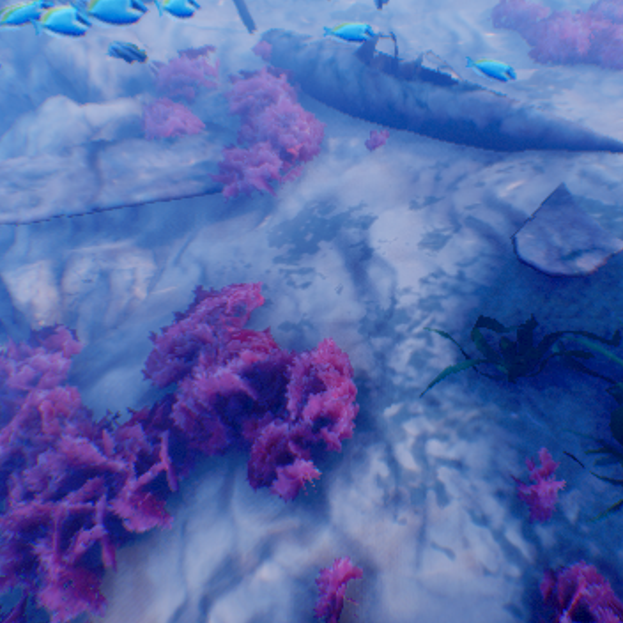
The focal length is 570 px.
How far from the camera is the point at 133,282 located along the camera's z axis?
8.57 m

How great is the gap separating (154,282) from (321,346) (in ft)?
13.8

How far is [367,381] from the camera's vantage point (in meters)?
5.34

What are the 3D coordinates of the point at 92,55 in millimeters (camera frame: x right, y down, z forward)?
(-4098, -4920, 11129)

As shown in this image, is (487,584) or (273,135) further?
(273,135)

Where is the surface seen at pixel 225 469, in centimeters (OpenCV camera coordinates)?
(-72, 138, 531)

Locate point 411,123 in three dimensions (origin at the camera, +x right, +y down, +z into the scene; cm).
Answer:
(164, -307, 884)

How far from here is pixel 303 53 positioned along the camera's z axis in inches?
417

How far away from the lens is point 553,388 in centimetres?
467

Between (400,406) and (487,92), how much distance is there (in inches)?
213

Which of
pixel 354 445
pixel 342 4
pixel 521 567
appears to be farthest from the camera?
pixel 342 4

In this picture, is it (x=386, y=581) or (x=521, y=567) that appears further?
(x=386, y=581)

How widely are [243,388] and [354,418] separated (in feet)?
3.53

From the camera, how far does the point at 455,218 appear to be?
666 centimetres

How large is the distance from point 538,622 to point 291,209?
599 centimetres

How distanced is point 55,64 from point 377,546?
35.9 ft

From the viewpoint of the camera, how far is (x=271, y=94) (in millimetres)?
9919

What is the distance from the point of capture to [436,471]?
4.55 m

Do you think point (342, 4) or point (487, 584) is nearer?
point (487, 584)

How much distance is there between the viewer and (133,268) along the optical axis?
344 inches

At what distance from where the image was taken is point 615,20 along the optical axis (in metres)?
10.3

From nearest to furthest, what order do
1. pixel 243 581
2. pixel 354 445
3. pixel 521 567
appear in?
pixel 521 567
pixel 243 581
pixel 354 445

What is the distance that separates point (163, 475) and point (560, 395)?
144 inches
